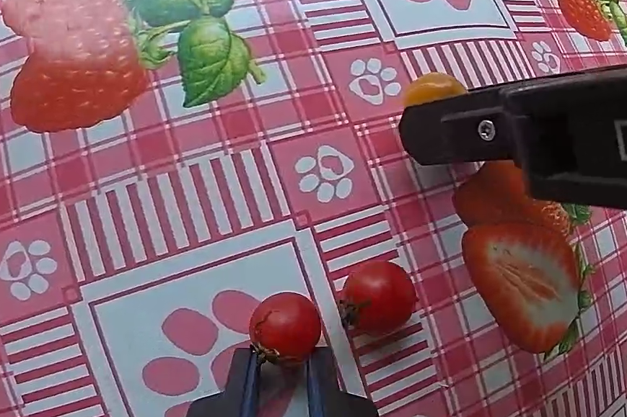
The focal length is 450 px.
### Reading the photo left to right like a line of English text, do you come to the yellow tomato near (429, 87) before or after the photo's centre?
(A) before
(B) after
B

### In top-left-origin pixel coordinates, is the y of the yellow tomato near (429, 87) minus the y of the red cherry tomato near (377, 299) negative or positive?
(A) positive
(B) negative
B

